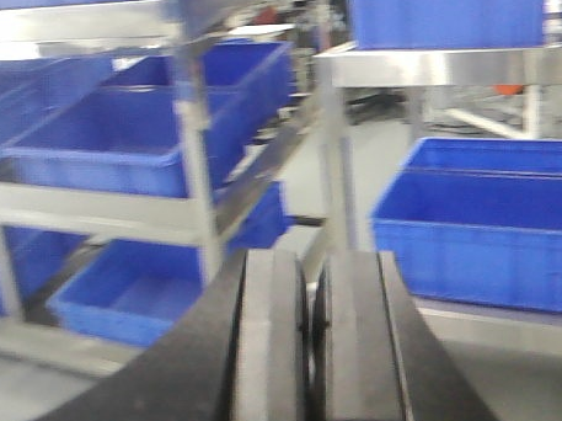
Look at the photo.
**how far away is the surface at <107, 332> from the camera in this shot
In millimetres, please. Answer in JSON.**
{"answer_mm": 1533}

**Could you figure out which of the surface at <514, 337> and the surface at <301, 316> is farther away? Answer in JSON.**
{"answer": "surface at <514, 337>"}

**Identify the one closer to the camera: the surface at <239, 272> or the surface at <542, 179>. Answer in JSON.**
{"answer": "surface at <239, 272>"}

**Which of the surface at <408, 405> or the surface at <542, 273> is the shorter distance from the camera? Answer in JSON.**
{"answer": "surface at <408, 405>"}

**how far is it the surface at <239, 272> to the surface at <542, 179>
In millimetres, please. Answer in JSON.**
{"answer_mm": 1421}

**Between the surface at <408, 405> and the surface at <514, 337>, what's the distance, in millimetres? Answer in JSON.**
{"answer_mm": 1151}

